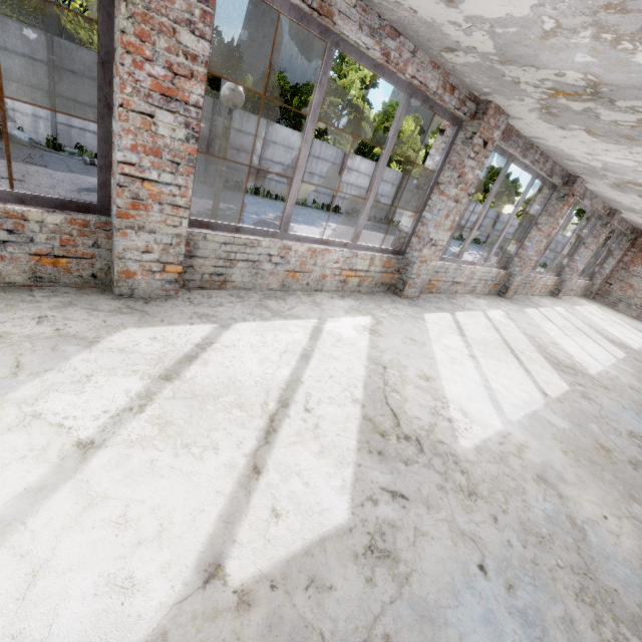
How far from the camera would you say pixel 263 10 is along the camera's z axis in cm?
7300

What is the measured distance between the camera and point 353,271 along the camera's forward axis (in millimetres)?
5160

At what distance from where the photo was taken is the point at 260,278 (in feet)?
13.9

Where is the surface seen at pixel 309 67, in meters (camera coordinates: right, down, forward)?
(-2.80, -61.55, 78.00)

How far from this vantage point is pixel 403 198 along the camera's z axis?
25469 mm

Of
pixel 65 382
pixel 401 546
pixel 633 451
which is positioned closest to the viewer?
pixel 401 546

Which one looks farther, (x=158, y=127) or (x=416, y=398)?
(x=416, y=398)

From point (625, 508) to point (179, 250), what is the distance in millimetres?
4737

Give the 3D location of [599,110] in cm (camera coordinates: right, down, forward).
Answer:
(321, -242, 370)

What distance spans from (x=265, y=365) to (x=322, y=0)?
3.41m

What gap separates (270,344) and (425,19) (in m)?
3.49

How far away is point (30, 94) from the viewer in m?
12.0

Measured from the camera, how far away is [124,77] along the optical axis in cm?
237

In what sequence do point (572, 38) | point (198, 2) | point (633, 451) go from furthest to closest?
point (633, 451), point (572, 38), point (198, 2)

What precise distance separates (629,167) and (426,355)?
16.4 feet

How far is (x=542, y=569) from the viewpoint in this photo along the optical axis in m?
2.04

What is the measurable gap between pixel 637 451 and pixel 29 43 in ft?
64.0

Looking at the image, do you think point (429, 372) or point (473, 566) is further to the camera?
point (429, 372)

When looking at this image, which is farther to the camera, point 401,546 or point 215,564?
point 401,546

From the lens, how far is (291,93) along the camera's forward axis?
64.0 ft

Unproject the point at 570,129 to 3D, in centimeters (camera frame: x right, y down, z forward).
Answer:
(361, -276, 464)

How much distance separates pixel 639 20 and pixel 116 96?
3723 millimetres

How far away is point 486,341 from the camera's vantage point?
536cm
